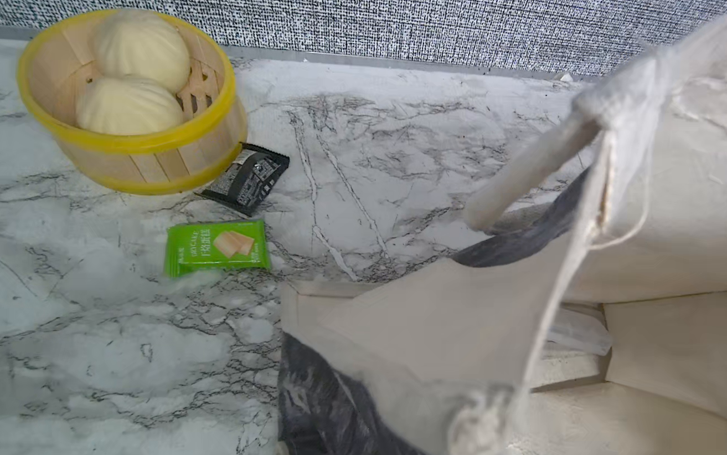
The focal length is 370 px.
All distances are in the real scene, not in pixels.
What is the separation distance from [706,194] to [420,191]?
307 mm

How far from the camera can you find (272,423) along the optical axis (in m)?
0.301

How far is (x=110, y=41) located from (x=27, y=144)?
0.396 ft

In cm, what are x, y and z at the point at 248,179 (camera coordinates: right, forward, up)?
(-10.6, 39.7, 4.0)

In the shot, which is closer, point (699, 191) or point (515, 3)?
point (699, 191)

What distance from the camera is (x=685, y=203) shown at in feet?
0.470

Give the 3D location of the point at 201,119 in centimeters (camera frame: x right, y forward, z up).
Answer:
(-13.6, 37.3, 8.6)

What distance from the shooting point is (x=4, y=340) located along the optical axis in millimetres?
328

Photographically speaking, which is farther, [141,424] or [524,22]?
[524,22]

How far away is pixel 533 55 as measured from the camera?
58.7 centimetres

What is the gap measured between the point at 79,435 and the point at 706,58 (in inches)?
16.00

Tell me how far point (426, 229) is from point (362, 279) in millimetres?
92

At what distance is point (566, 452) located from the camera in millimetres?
232

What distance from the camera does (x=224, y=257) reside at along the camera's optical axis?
35.9 cm

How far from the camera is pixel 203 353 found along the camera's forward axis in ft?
1.077

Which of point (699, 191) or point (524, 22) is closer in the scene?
point (699, 191)

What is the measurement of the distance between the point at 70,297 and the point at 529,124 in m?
0.532

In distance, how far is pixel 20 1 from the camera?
500mm

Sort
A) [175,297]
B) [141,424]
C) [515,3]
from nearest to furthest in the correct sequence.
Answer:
1. [141,424]
2. [175,297]
3. [515,3]

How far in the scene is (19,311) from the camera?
0.340 m

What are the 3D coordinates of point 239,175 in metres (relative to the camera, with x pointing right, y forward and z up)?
(-0.114, 0.396, 0.044)

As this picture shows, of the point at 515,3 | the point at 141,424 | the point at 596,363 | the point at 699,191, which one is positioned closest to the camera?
the point at 699,191

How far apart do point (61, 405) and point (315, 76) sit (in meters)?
0.396
